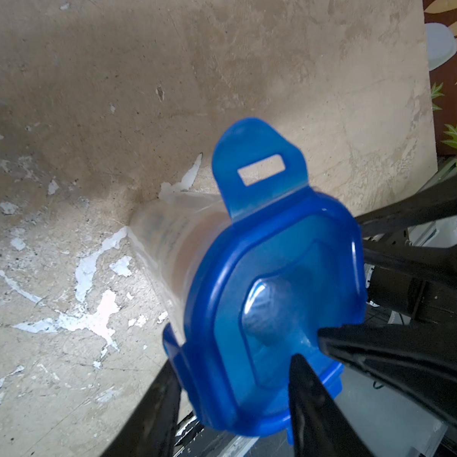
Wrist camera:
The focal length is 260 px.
Prompt: How far left/right must the TCP travel to sit in line with the blue lid near [278, 284] in inches?
Response: 0.6 inches right.

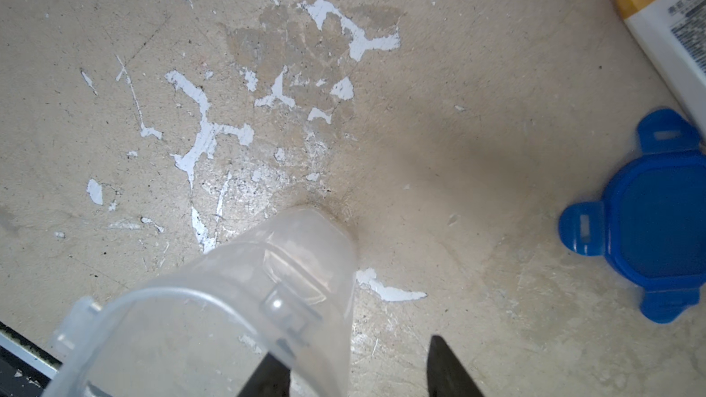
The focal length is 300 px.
Prompt: How far left/right must the TCP travel to sit in line with the blue lid near [673, 218] in inches?
Response: 8.0 inches right.

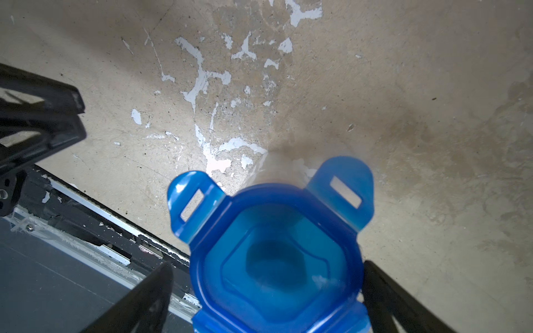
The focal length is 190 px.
Prompt: How far left/right must the TCP travel to sit in line with the blue lid near [276, 262] in inches?
Response: 0.2 inches right.

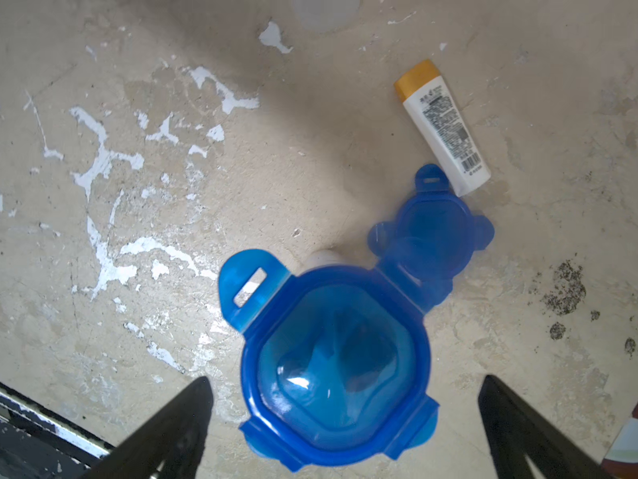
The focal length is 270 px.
Prompt: How far left/right must the TCP travel to sit in line with the small toothpaste tube near [422, 88] in inches?
Response: 2.7 inches right.

